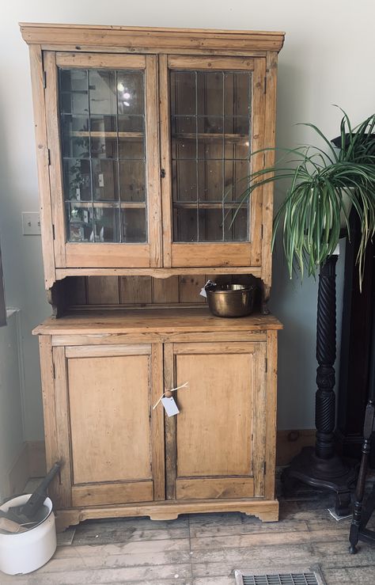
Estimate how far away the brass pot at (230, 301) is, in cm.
176.6
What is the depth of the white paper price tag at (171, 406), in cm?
169.0
